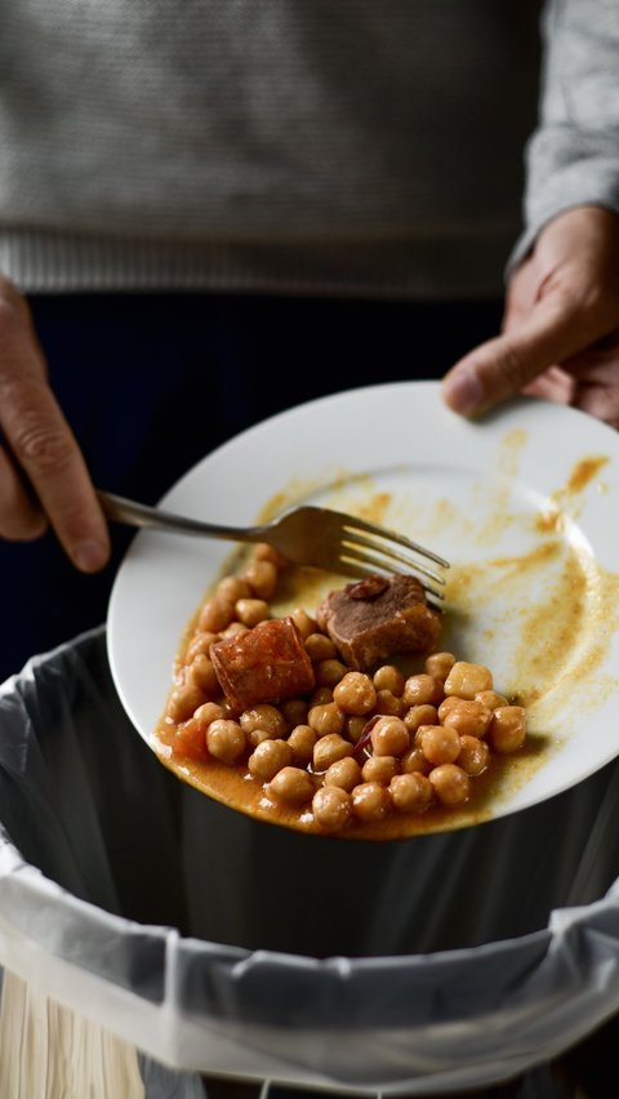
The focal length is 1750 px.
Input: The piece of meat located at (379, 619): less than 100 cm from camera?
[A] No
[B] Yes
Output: [B]
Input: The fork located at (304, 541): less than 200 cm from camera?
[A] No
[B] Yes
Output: [B]
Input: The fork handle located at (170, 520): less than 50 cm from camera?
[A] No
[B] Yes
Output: [A]
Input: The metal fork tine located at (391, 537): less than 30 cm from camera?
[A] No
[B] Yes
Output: [A]
